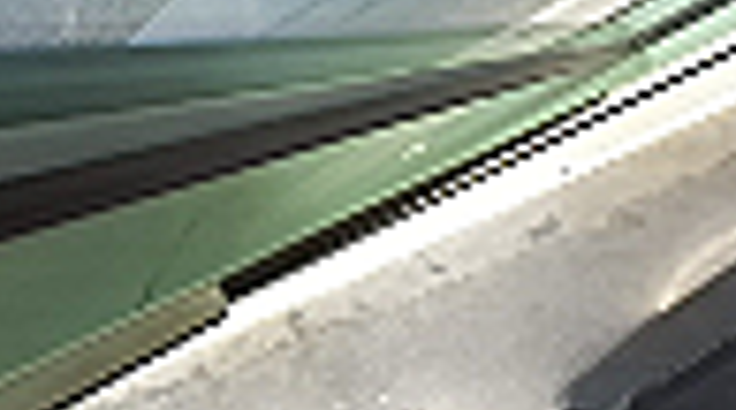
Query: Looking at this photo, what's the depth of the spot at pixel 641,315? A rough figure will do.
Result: 43 in
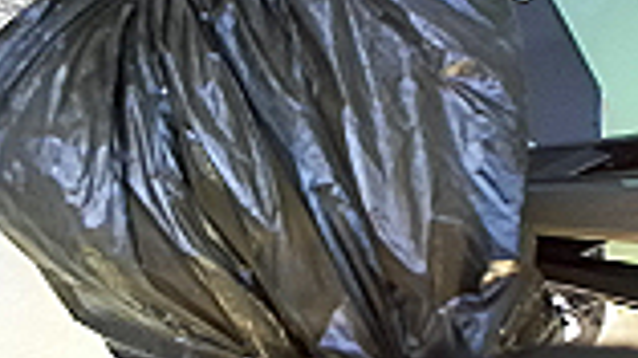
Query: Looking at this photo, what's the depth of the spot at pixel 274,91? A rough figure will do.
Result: 5 in
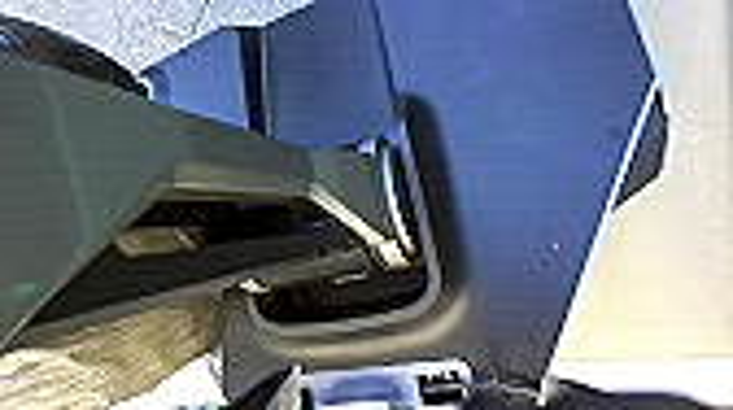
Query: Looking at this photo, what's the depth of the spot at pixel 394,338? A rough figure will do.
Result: 15 in
